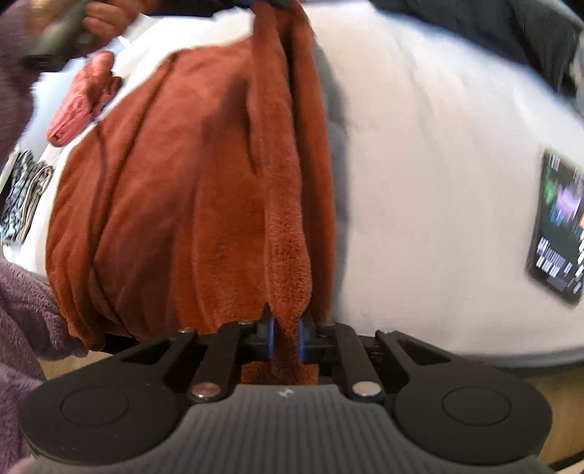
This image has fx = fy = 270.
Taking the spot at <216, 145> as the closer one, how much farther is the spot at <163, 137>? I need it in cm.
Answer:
Roughly 5 centimeters.
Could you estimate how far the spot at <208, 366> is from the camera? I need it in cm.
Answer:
7 centimeters.
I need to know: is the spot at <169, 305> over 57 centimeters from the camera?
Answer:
no
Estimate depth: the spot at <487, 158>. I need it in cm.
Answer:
It's about 21 centimeters away.
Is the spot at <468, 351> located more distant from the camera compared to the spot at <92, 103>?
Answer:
no
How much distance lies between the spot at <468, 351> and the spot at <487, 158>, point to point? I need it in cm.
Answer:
Roughly 18 centimeters.
